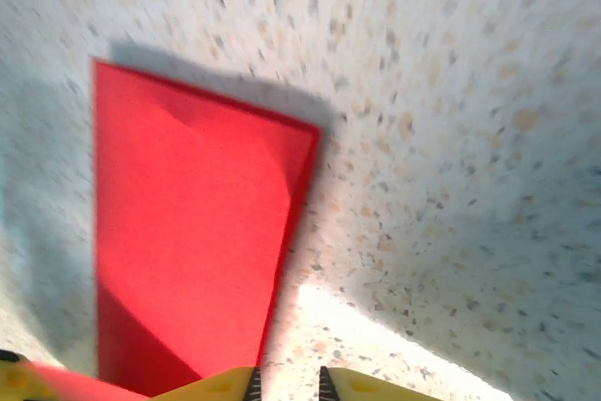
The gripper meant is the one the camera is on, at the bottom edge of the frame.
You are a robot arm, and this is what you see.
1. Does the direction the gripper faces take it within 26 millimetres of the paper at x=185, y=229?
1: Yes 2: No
2
